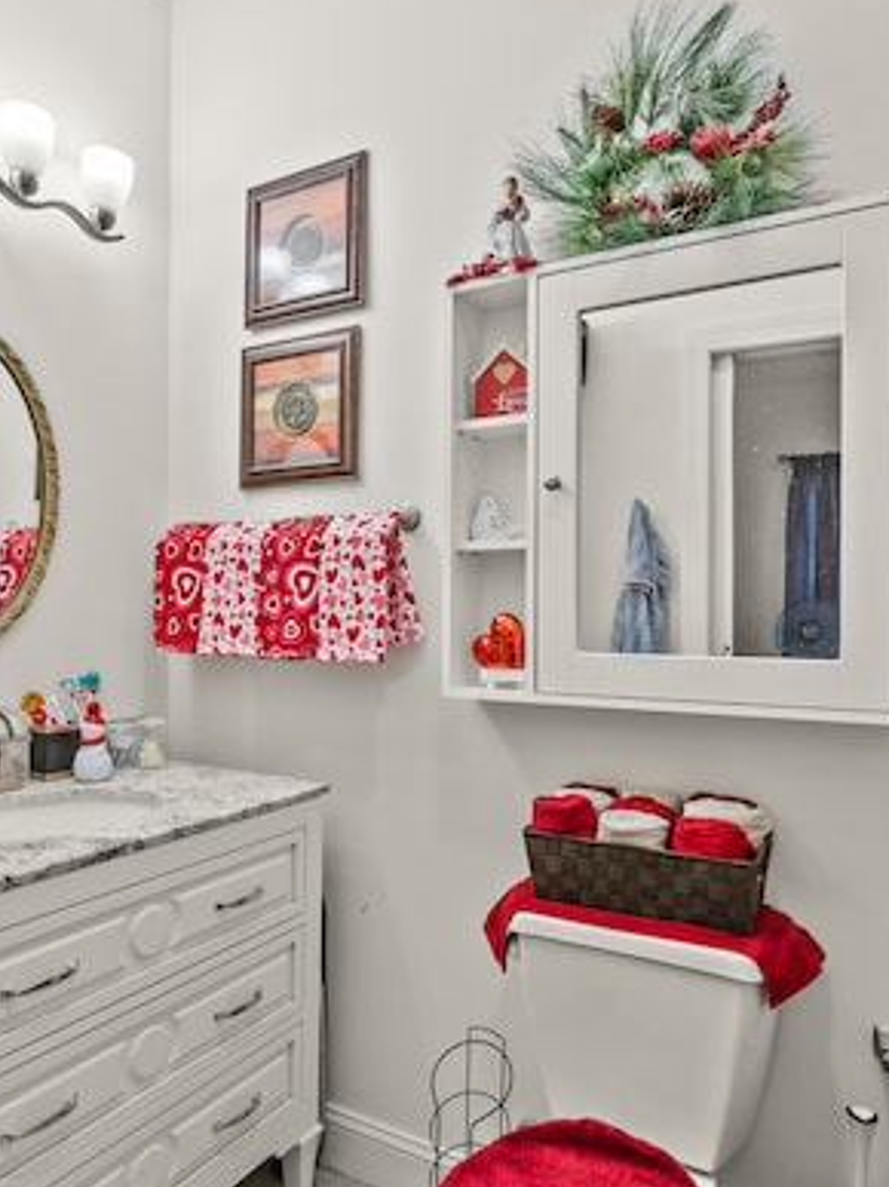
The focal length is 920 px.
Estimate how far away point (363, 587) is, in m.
1.932
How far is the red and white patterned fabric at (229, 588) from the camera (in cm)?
211.5
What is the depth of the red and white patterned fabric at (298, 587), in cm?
201.8
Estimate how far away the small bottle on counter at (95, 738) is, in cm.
200.4
